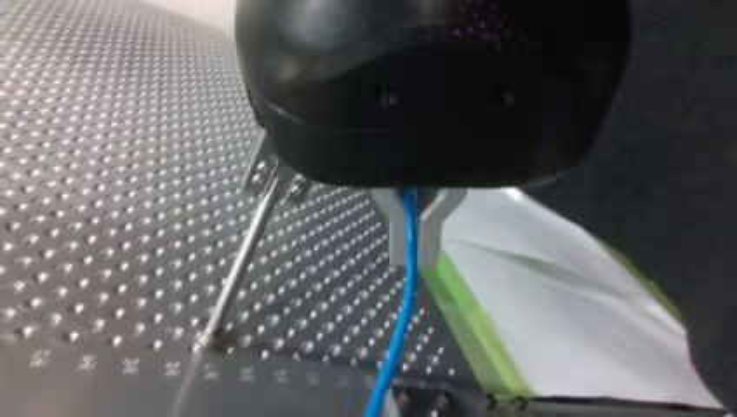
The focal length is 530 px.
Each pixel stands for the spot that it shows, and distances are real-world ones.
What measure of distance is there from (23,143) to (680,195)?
77.9 cm

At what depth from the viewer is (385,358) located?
0.357 metres

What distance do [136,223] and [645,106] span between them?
27.94 inches

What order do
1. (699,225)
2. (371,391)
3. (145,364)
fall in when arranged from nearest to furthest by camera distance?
(145,364) < (371,391) < (699,225)

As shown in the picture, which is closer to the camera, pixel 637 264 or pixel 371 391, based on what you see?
pixel 371 391

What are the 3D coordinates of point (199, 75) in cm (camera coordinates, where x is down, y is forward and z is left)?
(-17.5, 62.1, 20.6)

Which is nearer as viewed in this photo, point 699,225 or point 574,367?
point 574,367

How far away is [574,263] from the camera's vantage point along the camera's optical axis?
0.696m

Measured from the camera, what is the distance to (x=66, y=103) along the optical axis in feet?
1.448

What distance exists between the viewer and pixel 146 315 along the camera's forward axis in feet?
0.973

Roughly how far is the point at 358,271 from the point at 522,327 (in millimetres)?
165

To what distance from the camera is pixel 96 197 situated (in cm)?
36.0

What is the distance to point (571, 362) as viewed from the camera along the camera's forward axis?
0.470m

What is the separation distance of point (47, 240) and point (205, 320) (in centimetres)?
10.2

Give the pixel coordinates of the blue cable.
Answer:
[402, 322]

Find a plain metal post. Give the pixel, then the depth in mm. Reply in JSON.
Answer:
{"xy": [247, 252], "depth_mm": 273}

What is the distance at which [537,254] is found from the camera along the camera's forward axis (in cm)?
65.1

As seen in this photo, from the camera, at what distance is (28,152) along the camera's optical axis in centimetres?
36.6

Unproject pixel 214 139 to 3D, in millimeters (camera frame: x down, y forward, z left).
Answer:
(-82, 506, 153)
